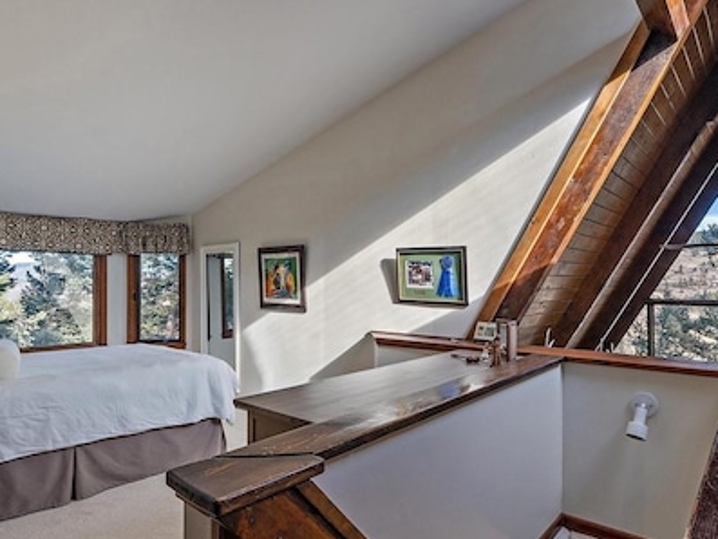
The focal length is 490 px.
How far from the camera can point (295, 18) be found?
2848 millimetres

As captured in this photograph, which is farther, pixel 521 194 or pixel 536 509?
pixel 521 194

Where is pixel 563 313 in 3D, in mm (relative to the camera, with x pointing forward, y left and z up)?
(3830, -1701, -370)

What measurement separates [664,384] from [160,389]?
307 cm

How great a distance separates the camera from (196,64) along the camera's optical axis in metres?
3.13

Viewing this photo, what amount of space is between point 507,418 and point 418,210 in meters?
1.74

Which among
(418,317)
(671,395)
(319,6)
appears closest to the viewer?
(671,395)

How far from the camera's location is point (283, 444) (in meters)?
1.21

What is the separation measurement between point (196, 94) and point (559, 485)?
10.7 ft

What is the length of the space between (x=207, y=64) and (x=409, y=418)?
2.60 m

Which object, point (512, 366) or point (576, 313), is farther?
point (576, 313)

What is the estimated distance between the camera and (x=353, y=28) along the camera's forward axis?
2981 mm

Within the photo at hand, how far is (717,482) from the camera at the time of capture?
86 cm

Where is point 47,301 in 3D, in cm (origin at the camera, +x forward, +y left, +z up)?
(531, 304, -34)

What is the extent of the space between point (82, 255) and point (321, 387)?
455cm

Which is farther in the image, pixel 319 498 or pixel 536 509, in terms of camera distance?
pixel 536 509

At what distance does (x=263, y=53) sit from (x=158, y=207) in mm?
2900

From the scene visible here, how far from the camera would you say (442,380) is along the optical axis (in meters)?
2.02

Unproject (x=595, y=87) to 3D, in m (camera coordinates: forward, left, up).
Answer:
(2.56, -1.29, 0.97)

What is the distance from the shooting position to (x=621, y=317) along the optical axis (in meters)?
5.20

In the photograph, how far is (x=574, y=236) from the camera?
117 inches

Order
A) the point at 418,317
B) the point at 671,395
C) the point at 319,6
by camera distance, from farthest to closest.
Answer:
1. the point at 418,317
2. the point at 319,6
3. the point at 671,395

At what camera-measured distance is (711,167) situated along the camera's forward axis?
4.26 m
